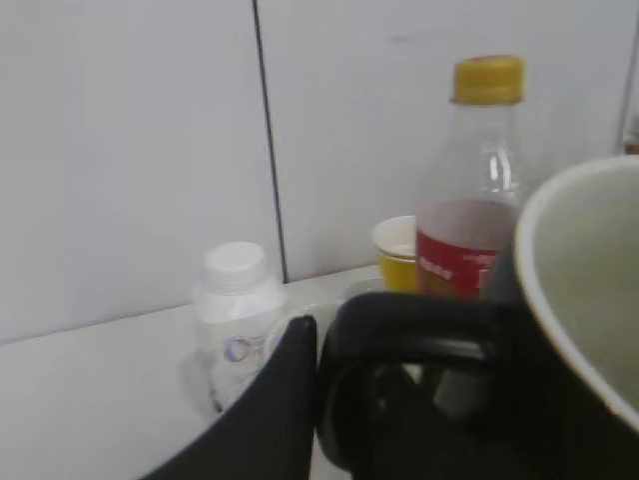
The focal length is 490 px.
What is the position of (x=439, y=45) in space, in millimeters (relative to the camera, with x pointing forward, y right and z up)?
(463, 112, 166)

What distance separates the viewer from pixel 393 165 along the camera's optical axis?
499 millimetres

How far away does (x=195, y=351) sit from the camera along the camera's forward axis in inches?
16.48

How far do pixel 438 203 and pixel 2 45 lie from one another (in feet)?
1.128

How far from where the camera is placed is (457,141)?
237 mm

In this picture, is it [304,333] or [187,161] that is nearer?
[304,333]

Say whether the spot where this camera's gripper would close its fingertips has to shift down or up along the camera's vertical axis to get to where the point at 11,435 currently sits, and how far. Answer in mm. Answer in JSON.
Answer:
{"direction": "down", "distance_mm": 114}

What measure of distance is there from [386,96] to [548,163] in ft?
0.695

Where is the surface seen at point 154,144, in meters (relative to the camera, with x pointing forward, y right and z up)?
(0.424, -0.142, 0.067)

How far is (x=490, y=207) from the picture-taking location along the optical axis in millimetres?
230

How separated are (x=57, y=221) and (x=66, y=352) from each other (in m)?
0.114

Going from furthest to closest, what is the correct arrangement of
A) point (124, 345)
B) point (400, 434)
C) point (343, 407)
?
point (124, 345) → point (343, 407) → point (400, 434)

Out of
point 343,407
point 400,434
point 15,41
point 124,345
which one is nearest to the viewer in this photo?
point 400,434

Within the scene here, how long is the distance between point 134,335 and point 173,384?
0.287 feet

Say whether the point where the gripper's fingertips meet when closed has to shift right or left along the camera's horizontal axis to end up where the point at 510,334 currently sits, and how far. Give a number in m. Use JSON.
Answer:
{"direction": "right", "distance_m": 0.031}

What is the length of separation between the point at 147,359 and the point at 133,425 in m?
0.072

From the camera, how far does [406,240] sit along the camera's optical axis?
41.9cm

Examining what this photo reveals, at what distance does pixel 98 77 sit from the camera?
394mm

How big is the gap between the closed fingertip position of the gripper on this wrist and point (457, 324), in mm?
41

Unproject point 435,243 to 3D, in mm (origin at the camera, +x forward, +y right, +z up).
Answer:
(236, 56, -10)

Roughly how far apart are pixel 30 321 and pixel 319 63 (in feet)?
1.149

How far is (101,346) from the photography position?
0.435 metres

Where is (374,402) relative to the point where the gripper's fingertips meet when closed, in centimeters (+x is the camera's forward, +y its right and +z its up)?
(-3.9, 0.6, 0.6)

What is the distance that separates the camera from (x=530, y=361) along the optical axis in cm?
8.3

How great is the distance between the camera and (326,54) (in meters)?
0.438

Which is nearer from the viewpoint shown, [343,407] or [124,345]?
[343,407]

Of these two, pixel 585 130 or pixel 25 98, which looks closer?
pixel 25 98
